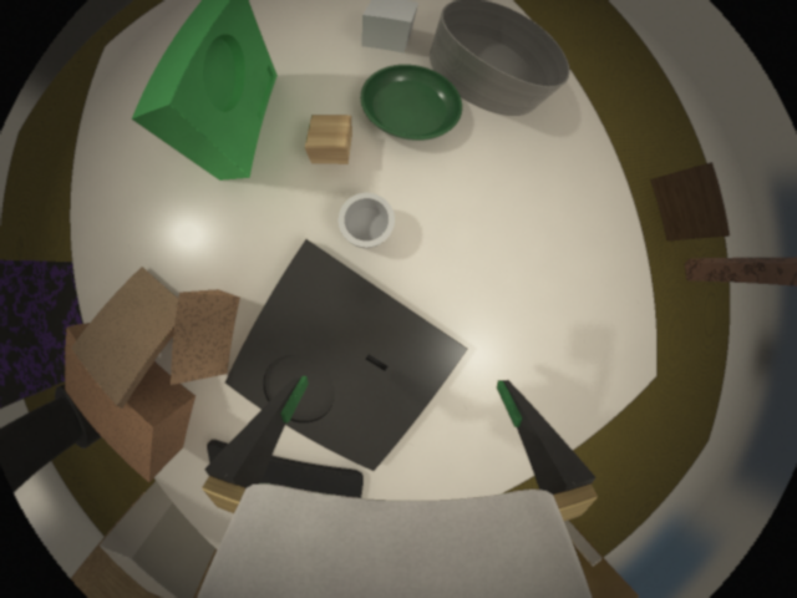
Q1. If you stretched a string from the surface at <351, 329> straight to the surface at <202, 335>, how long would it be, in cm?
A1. 10.4

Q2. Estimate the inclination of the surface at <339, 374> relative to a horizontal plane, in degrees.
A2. 1

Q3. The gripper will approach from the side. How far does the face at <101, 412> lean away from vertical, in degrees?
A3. 90

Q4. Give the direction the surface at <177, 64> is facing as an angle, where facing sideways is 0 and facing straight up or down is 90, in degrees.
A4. 90

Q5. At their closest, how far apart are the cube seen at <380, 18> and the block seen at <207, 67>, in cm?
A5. 8.0

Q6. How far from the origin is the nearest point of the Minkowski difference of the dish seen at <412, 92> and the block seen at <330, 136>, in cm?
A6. 1.2

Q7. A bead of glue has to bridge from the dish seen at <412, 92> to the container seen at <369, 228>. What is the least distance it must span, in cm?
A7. 5.1

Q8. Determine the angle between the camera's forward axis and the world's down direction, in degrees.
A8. 8

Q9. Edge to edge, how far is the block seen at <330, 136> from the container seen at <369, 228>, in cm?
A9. 3.2

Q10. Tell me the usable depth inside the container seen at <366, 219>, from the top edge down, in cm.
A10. 1.8

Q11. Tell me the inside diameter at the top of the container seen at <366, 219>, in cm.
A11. 2.7

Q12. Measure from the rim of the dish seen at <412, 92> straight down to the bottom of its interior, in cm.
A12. 1.2

